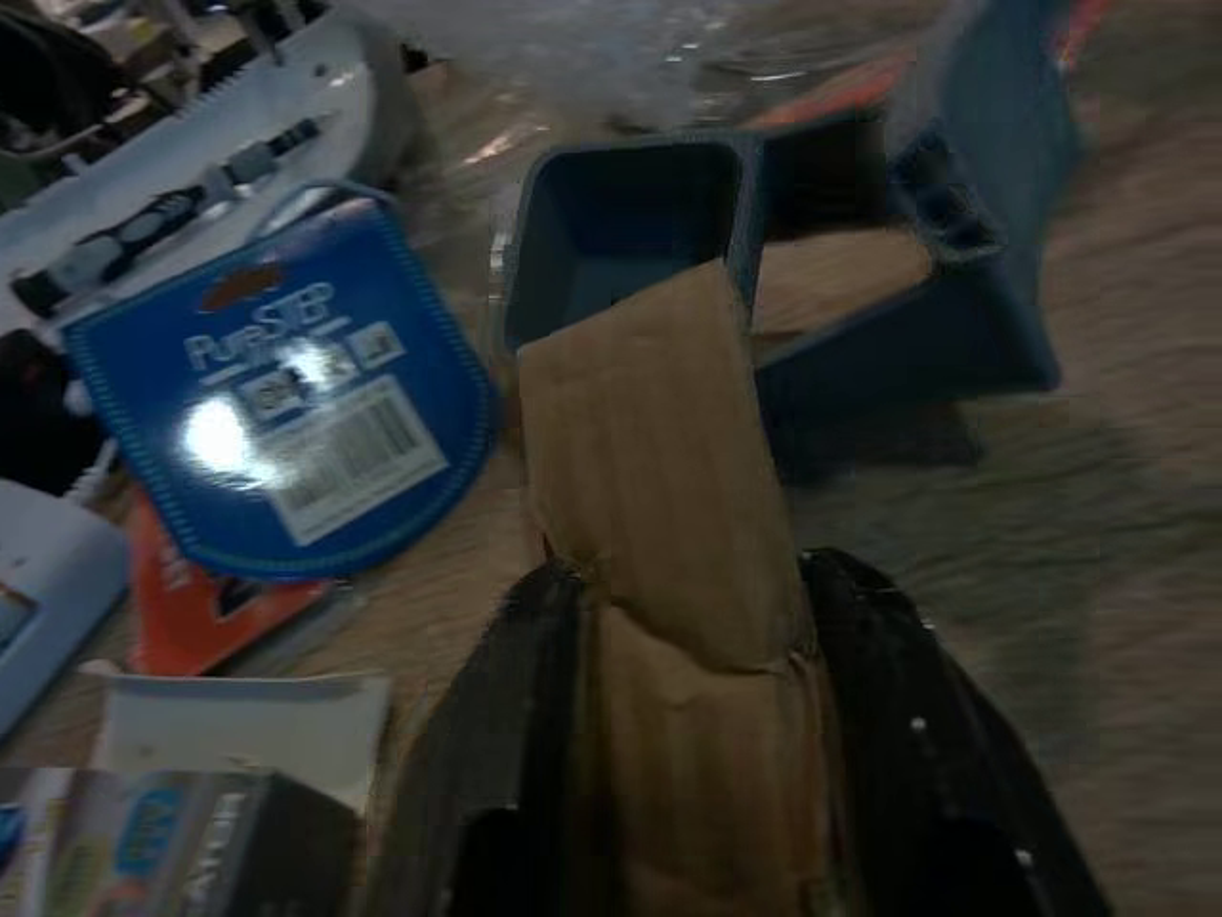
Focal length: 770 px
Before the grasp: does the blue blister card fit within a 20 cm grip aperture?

yes

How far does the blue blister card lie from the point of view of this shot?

around 17.6 cm

